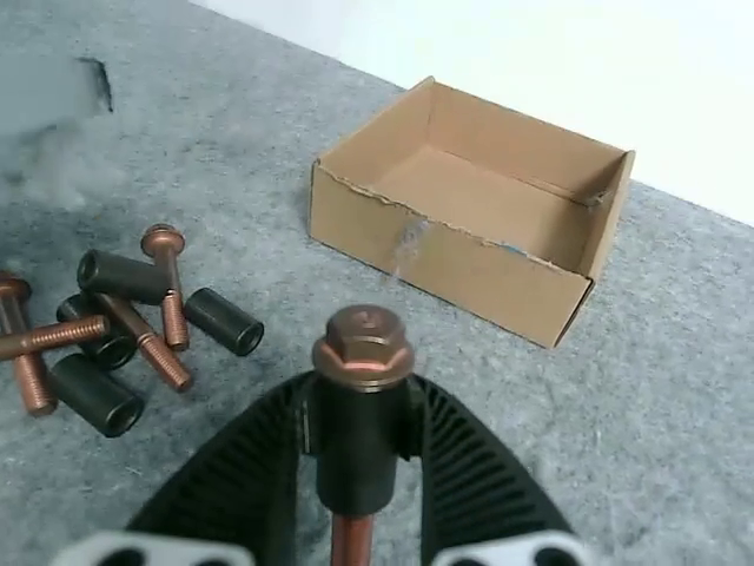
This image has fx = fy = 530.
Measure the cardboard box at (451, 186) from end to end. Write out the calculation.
True size ≈ 15.0 cm
Opposite edges: (346, 138), (604, 256)
Size in the image = √((604 − 346)² + (256 − 138)²) = 284 px
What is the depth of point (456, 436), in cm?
10.1
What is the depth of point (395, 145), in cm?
35.2
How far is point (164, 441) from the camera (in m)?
0.204
